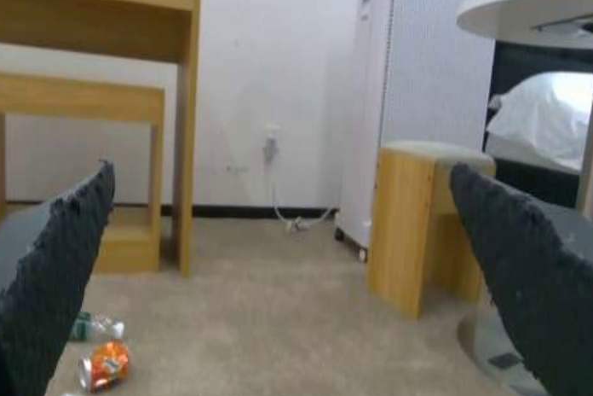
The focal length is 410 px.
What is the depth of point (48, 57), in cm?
183.5
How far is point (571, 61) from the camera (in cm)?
261.8
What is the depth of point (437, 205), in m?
1.310
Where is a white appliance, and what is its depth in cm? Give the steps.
Position in the image: (422, 72)
Opposite edges: (349, 88), (486, 107)
Apparent span = sqrt((486 - 349)^2 + (107 - 88)^2) = 138 px
Actual span ≈ 58.7 cm
Distance from the camera = focal length * actual span / apparent span = 410 * 58.7 / 138 = 174.4 cm
